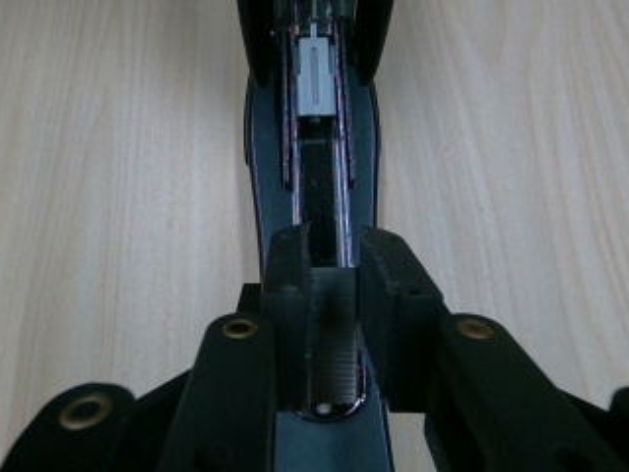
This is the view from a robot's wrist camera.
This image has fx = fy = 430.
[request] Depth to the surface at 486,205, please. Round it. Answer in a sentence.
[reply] The surface at 486,205 lies at roughly 17 centimeters from the camera.
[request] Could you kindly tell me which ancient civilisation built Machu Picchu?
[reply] The Inca
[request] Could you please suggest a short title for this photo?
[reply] Gripper Loading an Open Stapler
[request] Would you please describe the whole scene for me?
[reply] A black two-fingered gripper reaches in from the bottom of the view, with its fingers on either side of a ridged strip of staples. Beneath it, an open dark stapler lies on a pale surface, with its metal channel and a grey sliding piece exposed.
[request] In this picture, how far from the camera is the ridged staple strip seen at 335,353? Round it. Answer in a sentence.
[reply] In this image, the depth of the ridged staple strip seen at 335,353 is roughly 10 centimeters.
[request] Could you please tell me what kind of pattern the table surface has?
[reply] A light wood grain
